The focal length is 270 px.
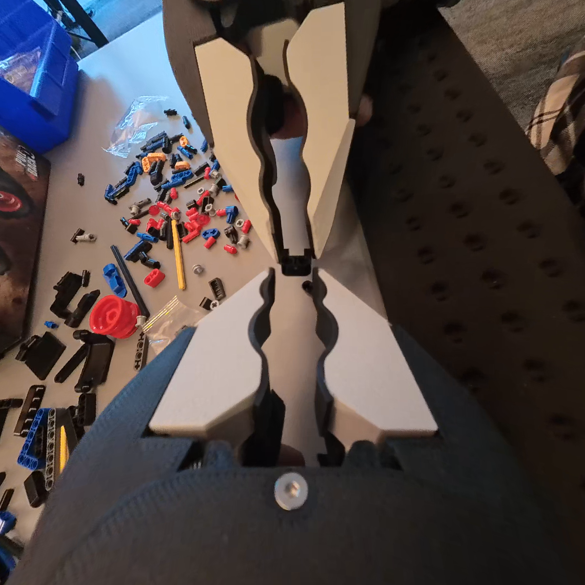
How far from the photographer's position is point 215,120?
131 mm

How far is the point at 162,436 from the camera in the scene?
62mm

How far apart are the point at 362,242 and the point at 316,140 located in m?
0.08

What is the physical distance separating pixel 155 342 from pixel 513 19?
1740mm

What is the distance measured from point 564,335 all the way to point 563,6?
1.70 m

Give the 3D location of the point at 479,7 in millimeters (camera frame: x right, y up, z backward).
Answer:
(796, 1202, -1194)

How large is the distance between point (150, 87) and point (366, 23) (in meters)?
0.36

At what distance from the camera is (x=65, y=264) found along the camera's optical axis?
28.0 cm

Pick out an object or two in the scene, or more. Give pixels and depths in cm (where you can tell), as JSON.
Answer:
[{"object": "yellow axle", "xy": [178, 253], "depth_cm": 22.8}, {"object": "blue bin", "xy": [21, 80]}, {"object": "grey table", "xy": [67, 218], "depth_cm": 31.0}, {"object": "red wheel hub", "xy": [112, 317], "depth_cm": 21.4}, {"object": "black perforated board", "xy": [462, 257], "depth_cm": 13.9}, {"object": "small black connector", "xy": [294, 266], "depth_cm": 14.0}]

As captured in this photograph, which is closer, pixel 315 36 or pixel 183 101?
pixel 315 36

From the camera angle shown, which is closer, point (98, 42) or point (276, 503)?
point (276, 503)

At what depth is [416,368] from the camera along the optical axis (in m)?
0.08

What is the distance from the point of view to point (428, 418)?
0.06m

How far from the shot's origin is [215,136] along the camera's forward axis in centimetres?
13.3

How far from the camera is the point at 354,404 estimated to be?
0.07m

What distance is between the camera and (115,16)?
2597mm

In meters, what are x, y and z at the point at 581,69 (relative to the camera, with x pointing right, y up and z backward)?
(0.184, 0.141, -0.177)

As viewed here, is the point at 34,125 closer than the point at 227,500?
No
